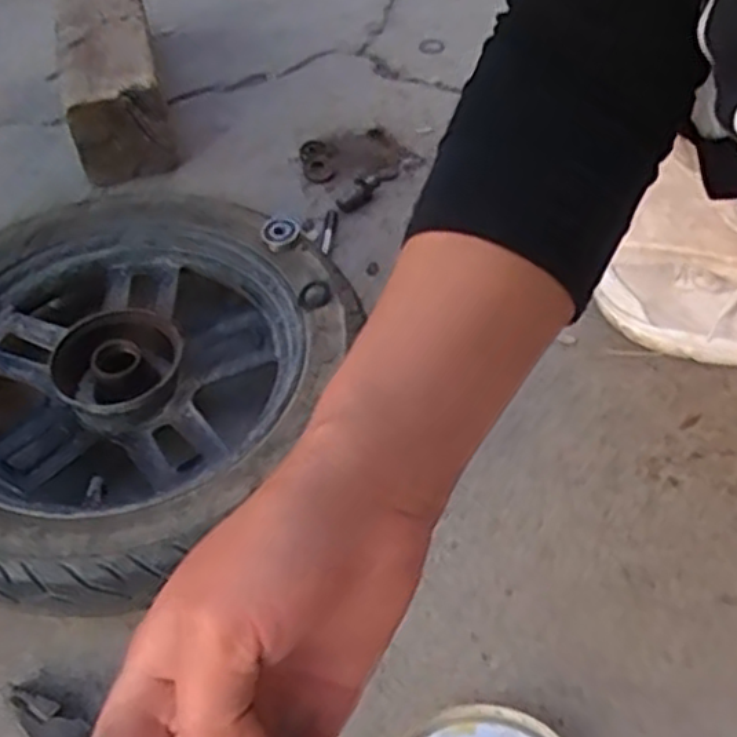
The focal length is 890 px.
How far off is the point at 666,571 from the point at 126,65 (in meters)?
0.64

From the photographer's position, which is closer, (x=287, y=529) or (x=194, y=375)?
(x=287, y=529)

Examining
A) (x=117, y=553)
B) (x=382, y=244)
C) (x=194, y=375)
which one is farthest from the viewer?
(x=382, y=244)

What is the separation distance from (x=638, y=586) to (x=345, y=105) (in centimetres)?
58.8

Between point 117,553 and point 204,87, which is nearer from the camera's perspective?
point 117,553

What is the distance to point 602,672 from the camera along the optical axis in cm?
53.2

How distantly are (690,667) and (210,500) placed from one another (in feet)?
1.03

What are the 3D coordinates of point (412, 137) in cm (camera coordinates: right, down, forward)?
(4.4, -22.9, 88.8)

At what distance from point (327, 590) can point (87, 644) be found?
1.151 ft

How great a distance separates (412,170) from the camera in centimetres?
85.5

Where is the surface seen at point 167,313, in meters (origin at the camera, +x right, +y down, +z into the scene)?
(-0.155, -0.042, 0.690)

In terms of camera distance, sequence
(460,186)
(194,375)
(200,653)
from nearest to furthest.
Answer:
(200,653)
(460,186)
(194,375)

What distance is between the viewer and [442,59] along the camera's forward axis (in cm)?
98.1

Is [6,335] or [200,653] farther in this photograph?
[6,335]

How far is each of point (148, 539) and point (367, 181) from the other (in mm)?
433

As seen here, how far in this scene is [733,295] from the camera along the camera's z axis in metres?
0.64

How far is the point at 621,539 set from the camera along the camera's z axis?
1.948 feet

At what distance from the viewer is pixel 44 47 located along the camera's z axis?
3.572 feet

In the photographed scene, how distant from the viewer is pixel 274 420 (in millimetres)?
593

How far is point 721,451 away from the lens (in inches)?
25.09

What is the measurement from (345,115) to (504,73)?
0.56m

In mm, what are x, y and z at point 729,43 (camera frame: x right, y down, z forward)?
(118, -106, 291)

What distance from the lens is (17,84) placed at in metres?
1.03
